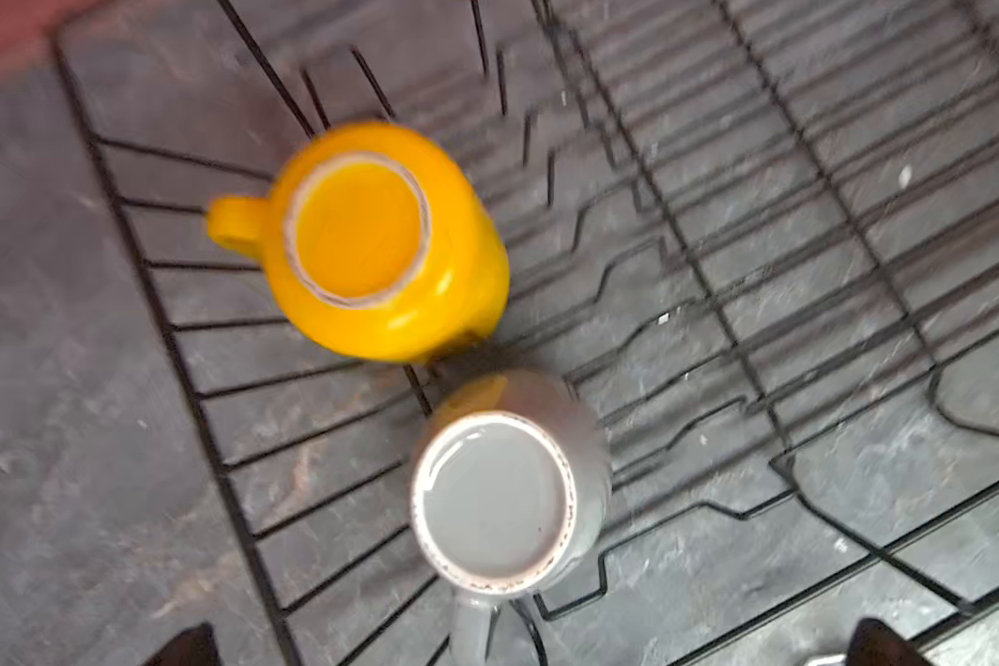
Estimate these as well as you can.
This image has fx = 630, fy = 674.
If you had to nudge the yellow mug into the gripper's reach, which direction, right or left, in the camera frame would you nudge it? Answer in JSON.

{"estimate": "right"}

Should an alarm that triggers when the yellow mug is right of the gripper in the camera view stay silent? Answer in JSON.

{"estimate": "yes"}

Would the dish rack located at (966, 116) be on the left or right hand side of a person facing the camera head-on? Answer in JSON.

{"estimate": "left"}

